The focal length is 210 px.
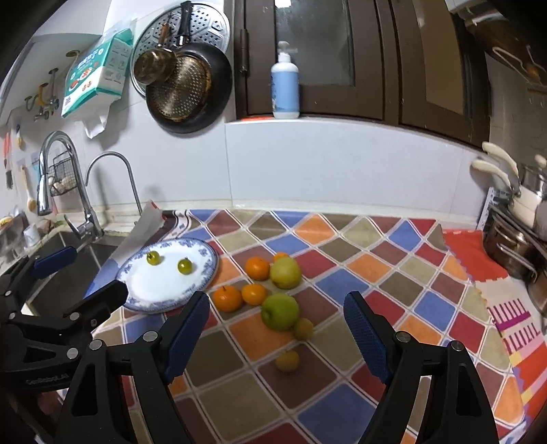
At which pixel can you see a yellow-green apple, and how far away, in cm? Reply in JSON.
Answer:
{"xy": [285, 272], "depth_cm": 30.9}

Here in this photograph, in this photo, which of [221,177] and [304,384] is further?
[221,177]

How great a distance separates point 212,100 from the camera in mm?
355

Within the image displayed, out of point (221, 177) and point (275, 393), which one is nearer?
point (275, 393)

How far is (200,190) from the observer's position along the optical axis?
504 millimetres

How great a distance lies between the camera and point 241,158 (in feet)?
1.48

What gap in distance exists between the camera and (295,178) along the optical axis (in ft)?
1.51

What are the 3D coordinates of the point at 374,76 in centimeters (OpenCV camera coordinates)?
(23.4, -38.1, 35.8)

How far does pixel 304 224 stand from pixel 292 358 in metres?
0.31

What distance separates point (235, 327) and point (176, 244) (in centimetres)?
25.9

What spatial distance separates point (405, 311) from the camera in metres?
0.27

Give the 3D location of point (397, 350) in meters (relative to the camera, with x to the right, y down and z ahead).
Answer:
(0.047, 0.045, 0.063)

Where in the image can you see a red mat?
(479,259)

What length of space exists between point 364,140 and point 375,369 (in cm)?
44.0

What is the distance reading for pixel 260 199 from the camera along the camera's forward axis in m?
0.50

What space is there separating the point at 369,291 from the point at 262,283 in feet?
0.59

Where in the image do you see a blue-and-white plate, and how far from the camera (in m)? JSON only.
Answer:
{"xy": [150, 293], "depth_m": 0.308}

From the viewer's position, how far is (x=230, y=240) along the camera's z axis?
0.46 meters

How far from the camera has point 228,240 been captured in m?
0.46

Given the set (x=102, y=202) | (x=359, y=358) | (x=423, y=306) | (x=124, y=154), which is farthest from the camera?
(x=102, y=202)

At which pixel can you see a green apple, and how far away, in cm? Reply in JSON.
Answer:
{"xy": [280, 311], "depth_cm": 24.0}
